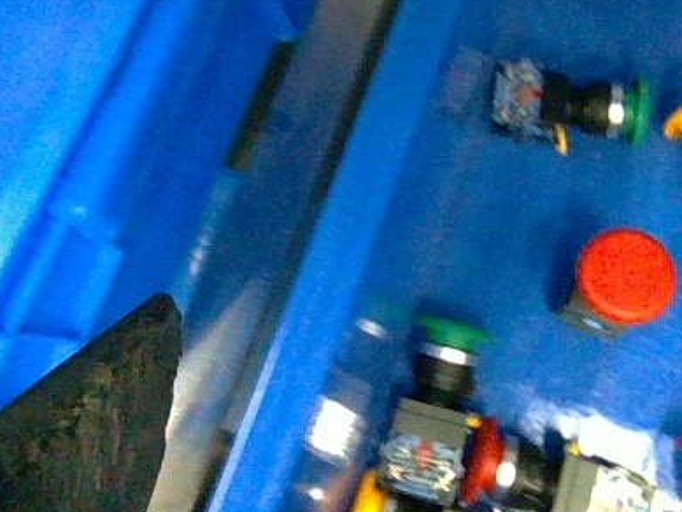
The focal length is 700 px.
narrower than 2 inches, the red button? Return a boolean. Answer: true
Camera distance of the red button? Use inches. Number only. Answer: 10.3
